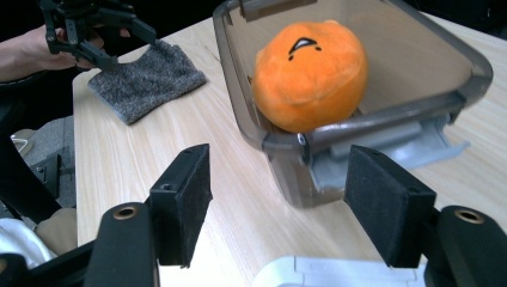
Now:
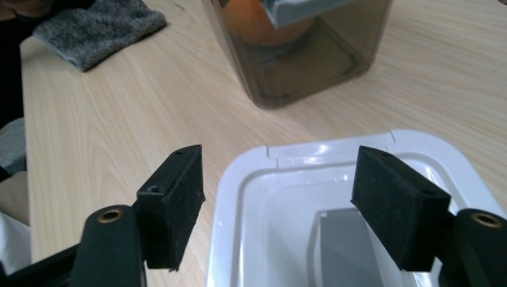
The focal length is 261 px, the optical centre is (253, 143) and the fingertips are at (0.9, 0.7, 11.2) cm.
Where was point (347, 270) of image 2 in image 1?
out of view
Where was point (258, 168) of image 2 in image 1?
[286, 281]
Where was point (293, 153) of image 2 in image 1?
[318, 270]
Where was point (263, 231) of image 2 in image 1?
out of view
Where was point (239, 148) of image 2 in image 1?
[268, 247]
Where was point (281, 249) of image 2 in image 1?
out of view
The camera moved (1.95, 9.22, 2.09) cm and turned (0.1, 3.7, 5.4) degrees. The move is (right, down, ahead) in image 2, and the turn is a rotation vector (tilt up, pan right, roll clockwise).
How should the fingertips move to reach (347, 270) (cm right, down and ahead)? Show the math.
In image 1: out of view, so can't triangulate
Depth by eye ≈ 13.8 cm
Right of the camera = (x − centre x) × depth / focal length = (347 − 253) × 13.8 / 261 = 5.0 cm
Down from the camera = (y − centre y) × depth / focal length = (270 − 143) × 13.8 / 261 = 6.7 cm
Offset = (right, down, depth) − fingertips = (5.0, 6.7, 13.8) − (0.9, 0.7, 11.2) = (4.1, 6.0, 2.6) cm
Between the fingers? no
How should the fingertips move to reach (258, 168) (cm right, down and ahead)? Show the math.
In image 1: (286, 281)
Lens distortion: small
Corrected for the turn = (286, 281) rotated by (-0.1, -3.7, -5.4) degrees = (282, 278)
Shift in y = 278 − 168 = 110 px
Pixels from centre = 278 − 143 = 135 px
Depth = (focal length × move down − pixels from centre × move ahead) / shift = (261 × 9.22 − 135 × 2.09) / 110 = (2406.42 − 282.15) / 110 = 2124.27 / 110 = 19.3 cm
Right of the camera = (x − centre x) × depth / focal length = (258 − 253) × 19.3 / 261 = 0.4 cm
Down from the camera = (y − centre y) × depth / focal length = (168 − 143) × 19.3 / 261 = 1.8 cm
Offset = (right, down, depth) − fingertips = (0.4, 1.8, 19.3) − (0.9, 0.7, 11.2) = (-0.5, 1.1, 8.1) cm
Between the fingers? no
